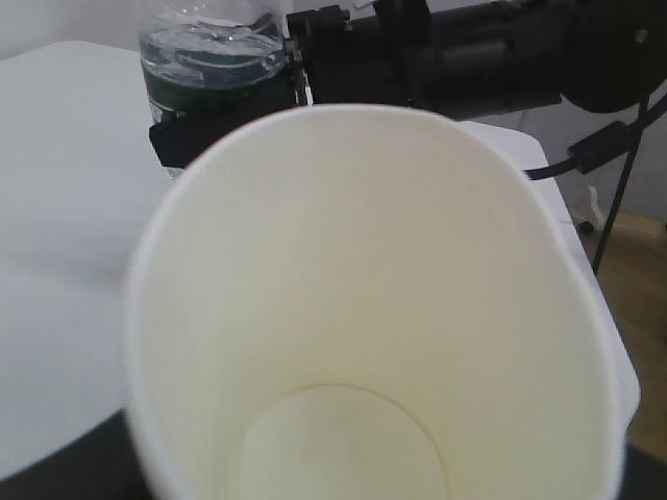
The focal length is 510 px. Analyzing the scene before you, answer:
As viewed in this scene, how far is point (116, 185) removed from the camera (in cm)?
35.9

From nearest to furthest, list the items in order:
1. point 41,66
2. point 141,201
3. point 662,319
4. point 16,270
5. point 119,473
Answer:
point 119,473 → point 16,270 → point 141,201 → point 41,66 → point 662,319

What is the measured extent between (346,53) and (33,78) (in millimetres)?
388

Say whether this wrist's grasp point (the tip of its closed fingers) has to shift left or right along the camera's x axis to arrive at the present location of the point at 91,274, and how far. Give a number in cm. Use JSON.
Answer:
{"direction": "left", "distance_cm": 13.4}

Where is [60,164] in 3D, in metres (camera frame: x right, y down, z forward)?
(-0.196, -0.050, 0.372)

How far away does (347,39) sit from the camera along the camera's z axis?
0.242 m

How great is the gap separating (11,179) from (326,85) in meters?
0.236

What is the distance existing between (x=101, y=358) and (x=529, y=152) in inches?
18.07

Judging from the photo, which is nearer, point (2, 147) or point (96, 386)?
point (96, 386)

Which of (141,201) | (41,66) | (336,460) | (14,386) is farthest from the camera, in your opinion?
(41,66)

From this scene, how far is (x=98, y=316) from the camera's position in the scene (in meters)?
0.256

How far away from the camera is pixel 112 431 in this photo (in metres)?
0.078

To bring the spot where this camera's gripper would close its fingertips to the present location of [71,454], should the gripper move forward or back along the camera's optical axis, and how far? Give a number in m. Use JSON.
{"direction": "back", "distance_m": 0.049}

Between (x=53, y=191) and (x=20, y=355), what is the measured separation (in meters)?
0.146

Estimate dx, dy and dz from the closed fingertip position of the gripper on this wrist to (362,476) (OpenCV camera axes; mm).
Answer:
(5, 28, 6)

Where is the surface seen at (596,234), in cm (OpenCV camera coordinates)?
(96.3, 0.7, 189.0)

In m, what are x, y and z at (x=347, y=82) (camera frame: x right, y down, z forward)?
(0.007, -0.072, 0.244)

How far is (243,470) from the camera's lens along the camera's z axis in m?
0.124

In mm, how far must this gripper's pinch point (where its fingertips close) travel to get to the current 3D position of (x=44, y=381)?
164

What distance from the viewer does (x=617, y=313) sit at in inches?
60.38

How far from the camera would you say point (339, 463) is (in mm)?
129

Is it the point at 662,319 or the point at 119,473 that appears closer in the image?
the point at 119,473

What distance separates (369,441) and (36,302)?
0.662 ft

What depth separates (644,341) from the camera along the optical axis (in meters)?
1.447

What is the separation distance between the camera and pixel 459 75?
241 mm

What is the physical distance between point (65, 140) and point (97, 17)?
327 millimetres

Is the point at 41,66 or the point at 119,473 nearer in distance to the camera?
the point at 119,473
